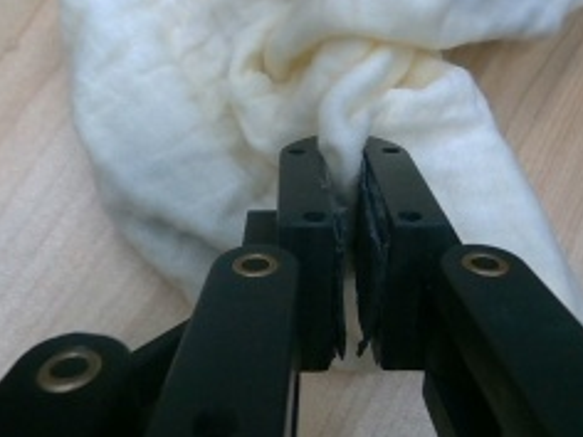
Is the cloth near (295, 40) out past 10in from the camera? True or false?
false

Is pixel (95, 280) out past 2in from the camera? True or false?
true

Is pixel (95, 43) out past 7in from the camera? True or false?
false

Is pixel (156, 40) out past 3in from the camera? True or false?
true

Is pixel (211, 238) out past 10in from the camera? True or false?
false

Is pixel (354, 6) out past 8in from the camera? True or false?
false

